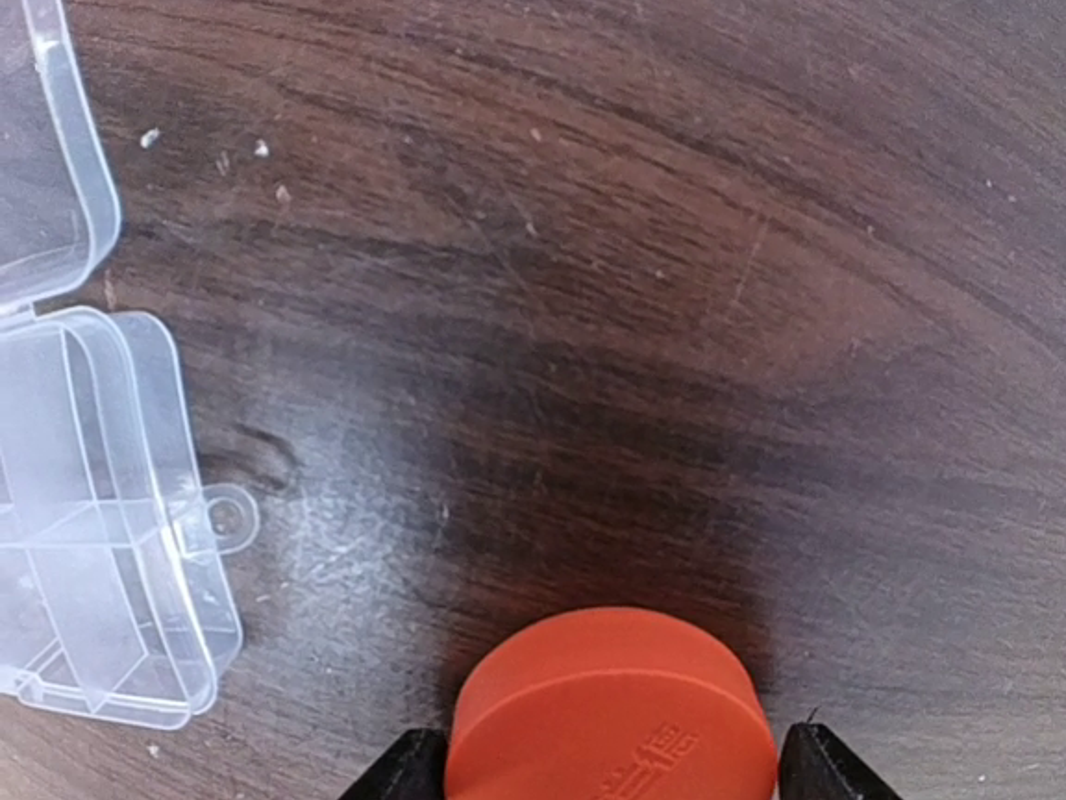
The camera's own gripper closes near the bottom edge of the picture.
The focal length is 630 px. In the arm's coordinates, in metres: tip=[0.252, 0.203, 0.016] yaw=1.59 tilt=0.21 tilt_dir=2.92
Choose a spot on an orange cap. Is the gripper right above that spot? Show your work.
Orange cap: pixel (615, 752)
Spot straight below the gripper: (611, 765)
Offset right in the image ~ 0.000 m
Offset up in the image ~ 0.012 m
Image right, in the arm's axes = (cos(yaw), sin(yaw)) = (cos(1.59), sin(1.59)) = (-0.019, 1.000)
Image up, in the arm's axes = (-sin(yaw), cos(yaw)) = (-1.000, -0.019)
Move = offset right * image right + offset up * image up = 0.000 * (-0.019, 1.000) + 0.012 * (-1.000, -0.019) = (-0.012, 0.000) m
New position = tip + move = (0.252, 0.203) + (-0.012, 0.000) = (0.240, 0.203) m
Distance to move = sqrt((-0.012)**2 + 0.000**2) = 0.012 m
Lined up (within 0.02 m)? 0.012 < 0.02, so yes
